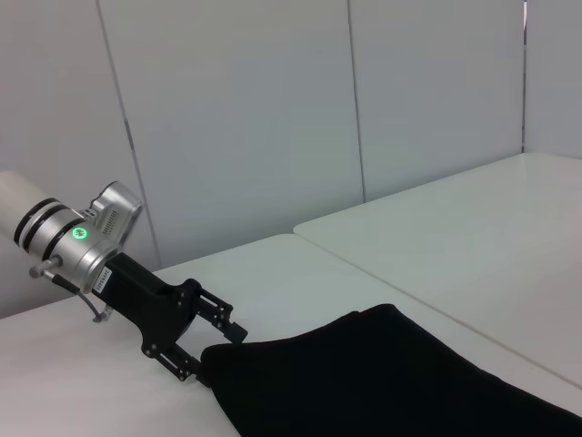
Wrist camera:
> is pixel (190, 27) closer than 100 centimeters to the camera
Yes
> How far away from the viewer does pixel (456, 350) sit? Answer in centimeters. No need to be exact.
56 centimeters or so.
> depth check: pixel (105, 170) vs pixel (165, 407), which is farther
pixel (105, 170)
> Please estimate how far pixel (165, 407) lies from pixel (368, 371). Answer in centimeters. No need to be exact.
My estimate is 20 centimeters.
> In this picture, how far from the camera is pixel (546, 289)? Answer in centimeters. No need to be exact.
Around 65 centimeters.
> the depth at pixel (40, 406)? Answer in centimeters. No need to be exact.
The depth is 57 centimeters.
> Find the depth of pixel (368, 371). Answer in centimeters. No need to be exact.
Pixel (368, 371) sits about 53 centimeters away.
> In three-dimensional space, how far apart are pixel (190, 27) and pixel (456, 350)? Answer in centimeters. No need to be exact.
Close to 59 centimeters.
